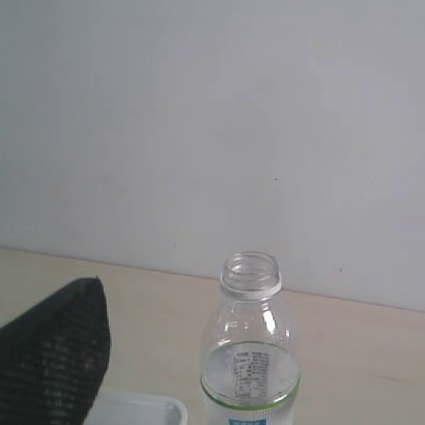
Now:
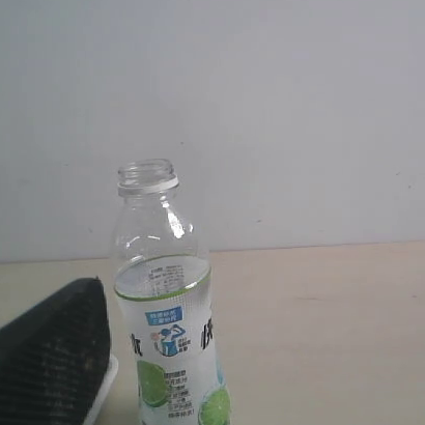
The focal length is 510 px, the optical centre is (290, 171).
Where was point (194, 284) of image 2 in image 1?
[282, 398]
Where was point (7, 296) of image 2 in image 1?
hidden
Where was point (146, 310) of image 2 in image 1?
[230, 417]
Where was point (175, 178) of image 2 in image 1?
[279, 282]
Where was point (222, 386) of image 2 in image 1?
out of view
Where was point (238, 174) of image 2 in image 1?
[328, 222]
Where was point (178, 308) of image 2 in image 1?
[263, 420]
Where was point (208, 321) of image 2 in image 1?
out of view
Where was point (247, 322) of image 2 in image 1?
[318, 394]
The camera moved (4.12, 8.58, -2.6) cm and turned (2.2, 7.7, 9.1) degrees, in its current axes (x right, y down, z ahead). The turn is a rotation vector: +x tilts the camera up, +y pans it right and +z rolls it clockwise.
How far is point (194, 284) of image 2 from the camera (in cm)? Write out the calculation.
Match in image 1: (282, 398)
Lens distortion: small
Corrected for the turn = (282, 398) rotated by (-2.2, -7.7, -9.1) degrees = (251, 427)
Disparity in y = 427 - 284 = 143 px
Pixels from centre = 427 - 171 = 256 px
Depth = (focal length · move down - pixels from centre · move ahead) / disparity = (510 · 8.58 - 256 · (-2.6)) / 143 = (4375.8 - (-665.6)) / 143 = 5041.4 / 143 = 35.3 cm
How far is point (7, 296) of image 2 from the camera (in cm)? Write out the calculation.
Match in image 1: hidden, so can't triangulate
Depth by eye ≈ 64.9 cm
